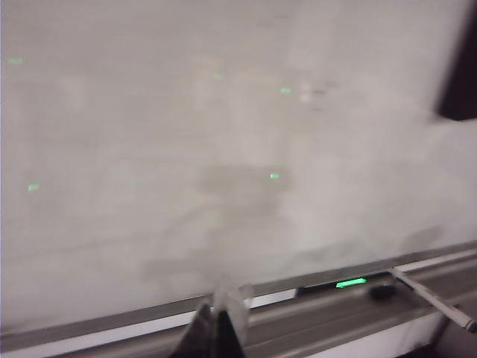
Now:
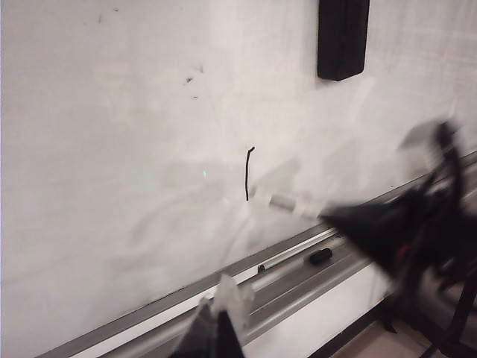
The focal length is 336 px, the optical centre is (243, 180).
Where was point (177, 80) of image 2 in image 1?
[308, 91]
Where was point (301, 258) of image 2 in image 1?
[363, 289]
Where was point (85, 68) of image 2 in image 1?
[237, 66]
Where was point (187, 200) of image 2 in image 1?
[280, 204]
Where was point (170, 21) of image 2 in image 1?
[320, 35]
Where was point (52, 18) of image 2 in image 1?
[226, 15]
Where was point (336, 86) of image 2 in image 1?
[450, 125]
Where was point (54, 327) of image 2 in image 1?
[138, 291]
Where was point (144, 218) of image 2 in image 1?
[240, 213]
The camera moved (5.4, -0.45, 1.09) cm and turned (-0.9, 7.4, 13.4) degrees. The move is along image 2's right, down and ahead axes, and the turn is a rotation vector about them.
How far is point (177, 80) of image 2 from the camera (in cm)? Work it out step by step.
Match in image 1: (308, 91)
Lens distortion: small
With the camera's turn undone = (308, 91) rotated by (0.9, -7.4, -13.4) degrees = (242, 79)
Parallax in x = 242 - 177 = 65 px
Pixels from centre = 242 - 243 = -1 px
Depth = (focal length × move right - pixels from centre × move ahead) / parallax = (336 × 5.4 - (-1) × 1.09) / 65 = (1814.4 - (-1.09)) / 65 = 1815.49 / 65 = 27.9 cm
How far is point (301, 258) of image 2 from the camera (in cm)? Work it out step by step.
Match in image 1: (363, 289)
Lens distortion: small
With the camera's turn undone = (363, 289) rotated by (0.9, -7.4, -13.4) degrees = (336, 255)
Parallax in x = 336 - 301 = 35 px
Pixels from centre = 336 - 243 = 93 px
Depth = (focal length × move right - pixels from centre × move ahead) / parallax = (336 × 5.4 - 93 × 1.09) / 35 = (1814.4 - 101.37) / 35 = 1713.03 / 35 = 48.9 cm
